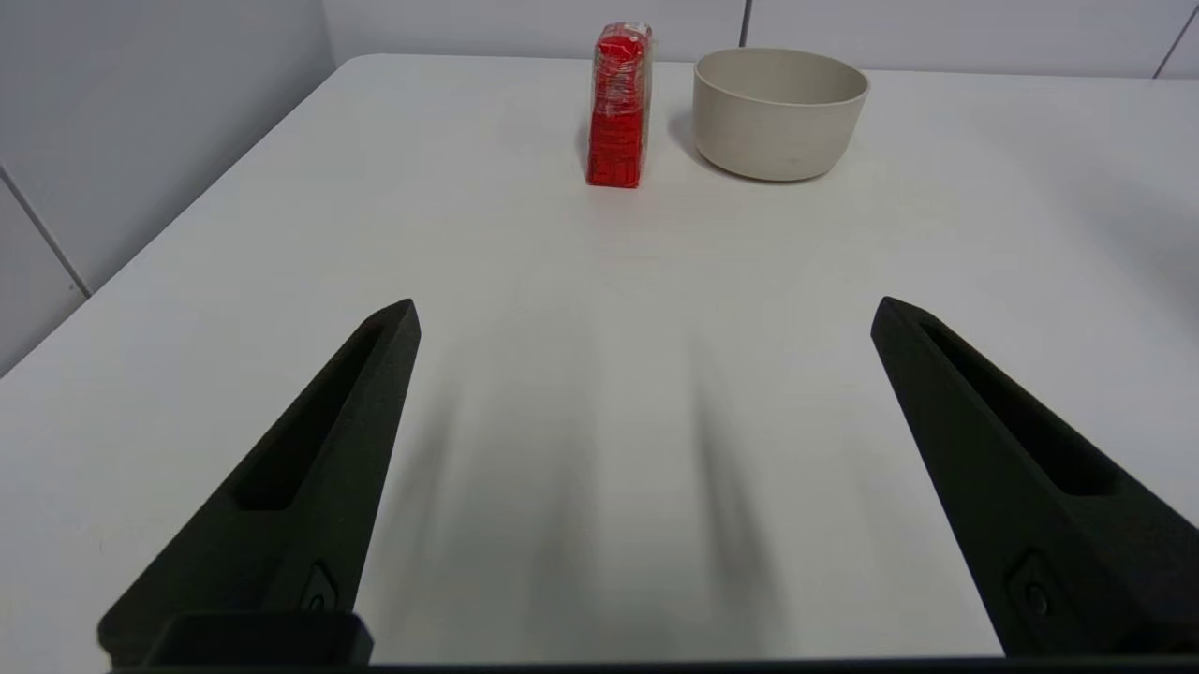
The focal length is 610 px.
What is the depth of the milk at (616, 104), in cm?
36.4
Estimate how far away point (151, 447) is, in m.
0.223
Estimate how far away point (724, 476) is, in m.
0.221
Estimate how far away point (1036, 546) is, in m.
0.076
